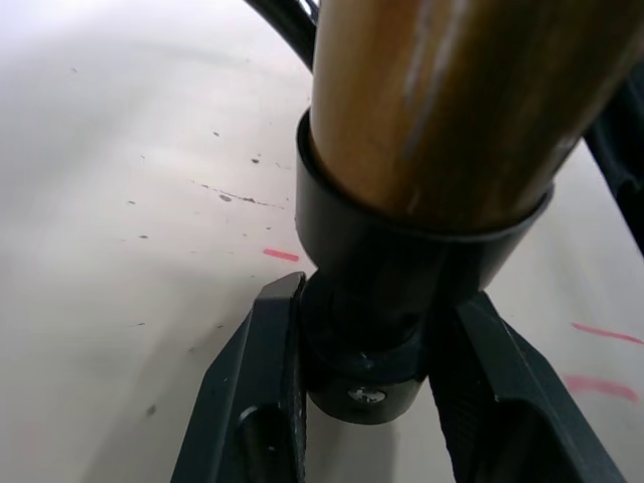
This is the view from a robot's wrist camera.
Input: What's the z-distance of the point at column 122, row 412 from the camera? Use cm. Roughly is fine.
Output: 9 centimetres.
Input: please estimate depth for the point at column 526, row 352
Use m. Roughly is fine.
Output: 0.07 metres or so.
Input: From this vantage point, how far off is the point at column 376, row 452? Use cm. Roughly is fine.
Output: Estimated at 9 centimetres.
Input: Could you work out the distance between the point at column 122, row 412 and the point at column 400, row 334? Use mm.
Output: Just about 66 millimetres.
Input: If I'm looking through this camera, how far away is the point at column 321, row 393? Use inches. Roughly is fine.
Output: It's roughly 3 inches from the lens.
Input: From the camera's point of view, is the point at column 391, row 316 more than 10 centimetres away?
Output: no
